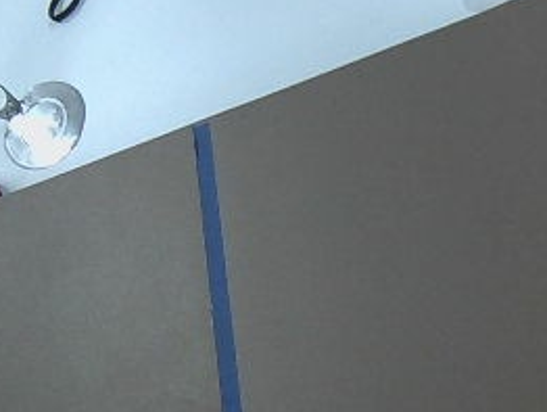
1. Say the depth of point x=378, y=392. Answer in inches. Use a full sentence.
The camera sees point x=378, y=392 at a depth of 16.5 inches.
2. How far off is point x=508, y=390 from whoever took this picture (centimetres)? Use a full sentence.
The estimated depth of point x=508, y=390 from the camera is 39.3 centimetres.
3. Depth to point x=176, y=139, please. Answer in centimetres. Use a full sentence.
The depth of point x=176, y=139 is 52.2 centimetres.
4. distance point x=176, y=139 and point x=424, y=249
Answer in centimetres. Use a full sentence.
The distance of point x=176, y=139 from point x=424, y=249 is about 15.8 centimetres.
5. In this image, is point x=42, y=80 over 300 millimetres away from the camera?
Yes
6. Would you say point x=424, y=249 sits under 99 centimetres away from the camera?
Yes
